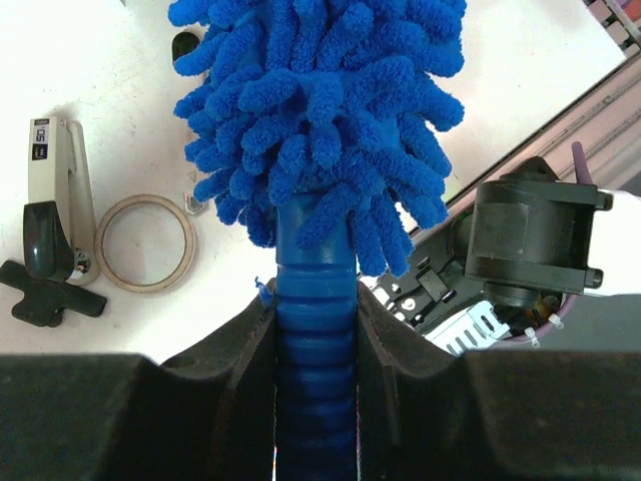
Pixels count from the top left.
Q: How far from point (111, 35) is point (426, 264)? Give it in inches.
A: ~14.8 inches
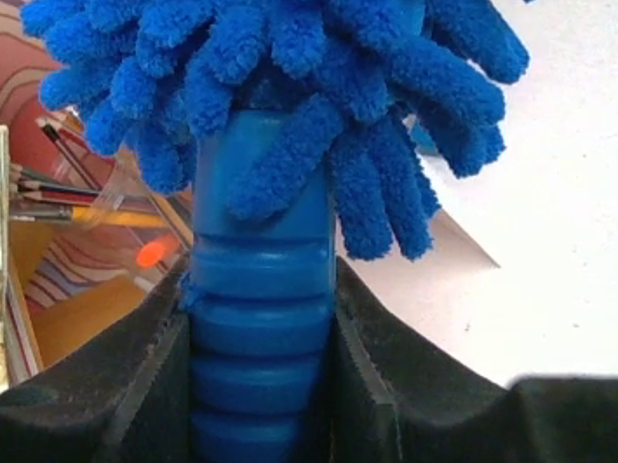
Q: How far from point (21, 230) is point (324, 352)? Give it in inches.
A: ~18.2 inches
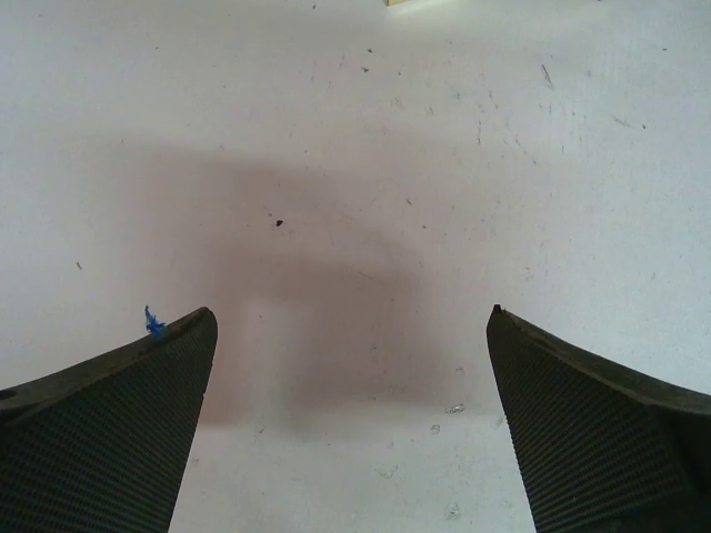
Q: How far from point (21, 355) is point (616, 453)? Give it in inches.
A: ~8.1 inches
